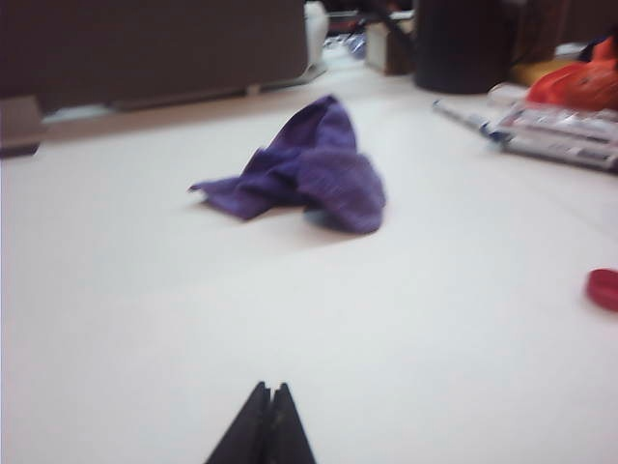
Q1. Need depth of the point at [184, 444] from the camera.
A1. roughly 0.233 m

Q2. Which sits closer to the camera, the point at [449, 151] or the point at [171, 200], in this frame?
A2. the point at [171, 200]

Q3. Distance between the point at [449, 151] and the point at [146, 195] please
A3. roughly 0.356 m

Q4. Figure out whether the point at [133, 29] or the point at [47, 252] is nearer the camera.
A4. the point at [47, 252]

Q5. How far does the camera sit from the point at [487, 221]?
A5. roughly 0.401 m

